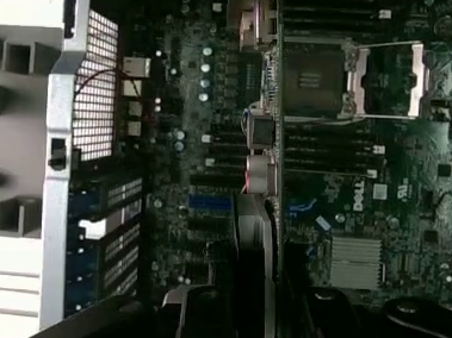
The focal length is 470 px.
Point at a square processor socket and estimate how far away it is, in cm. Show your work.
Location: (313, 75)
Endpoints: (314, 51), (314, 117)
Apparent span = 117 - 51 = 66 px
Real span: about 5.8 cm
Depth = focal length * real span / apparent span = 470 * 5.8 / 66 = 41.3 cm
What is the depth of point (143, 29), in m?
0.430
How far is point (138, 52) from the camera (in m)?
0.429
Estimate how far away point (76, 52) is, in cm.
30.0
